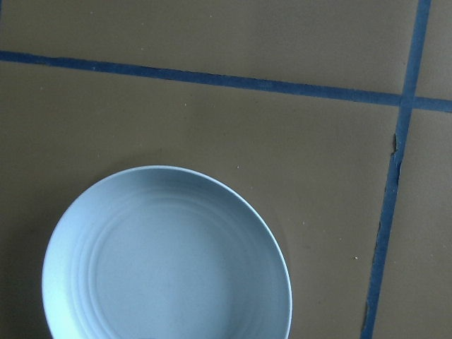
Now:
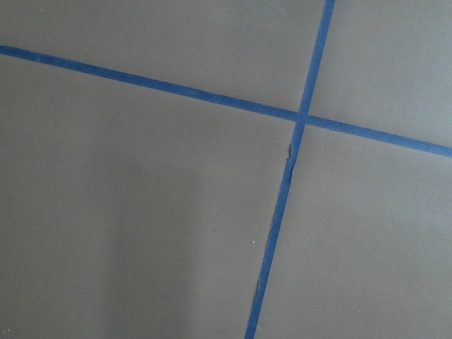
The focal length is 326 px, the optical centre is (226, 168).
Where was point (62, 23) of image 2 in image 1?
[115, 24]
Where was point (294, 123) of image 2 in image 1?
[397, 108]
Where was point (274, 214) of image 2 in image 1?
[380, 222]
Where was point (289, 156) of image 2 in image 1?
[394, 150]
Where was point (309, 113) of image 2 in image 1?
[416, 94]
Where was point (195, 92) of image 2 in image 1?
[271, 84]
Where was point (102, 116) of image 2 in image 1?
[167, 124]
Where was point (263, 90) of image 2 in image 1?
[354, 72]
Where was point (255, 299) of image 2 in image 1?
[363, 327]
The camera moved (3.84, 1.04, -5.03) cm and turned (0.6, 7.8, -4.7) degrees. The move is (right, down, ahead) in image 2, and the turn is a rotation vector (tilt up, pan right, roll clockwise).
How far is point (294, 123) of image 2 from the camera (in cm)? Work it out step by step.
Same point in image 1: (397, 108)
Lens distortion: small
Without the rotation = (397, 108) rotated by (-0.6, -7.8, 4.7) degrees = (348, 127)
Parallax in x = 348 - 294 = 54 px
Pixels from centre = 348 - 226 = 122 px
Depth = (focal length * move right - pixels from centre * move ahead) / parallax = (326 * 3.84 - 122 * (-5.03)) / 54 = (1251.84 - (-613.66)) / 54 = 1865.5 / 54 = 34.5 cm
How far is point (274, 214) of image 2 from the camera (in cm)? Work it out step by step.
Same point in image 1: (380, 222)
Lens distortion: small
Without the rotation = (380, 222) rotated by (-0.6, -7.8, 4.7) degrees = (324, 233)
Parallax in x = 324 - 274 = 50 px
Pixels from centre = 324 - 226 = 98 px
Depth = (focal length * move right - pixels from centre * move ahead) / parallax = (326 * 3.84 - 98 * (-5.03)) / 50 = (1251.84 - (-492.94)) / 50 = 1744.78 / 50 = 34.9 cm
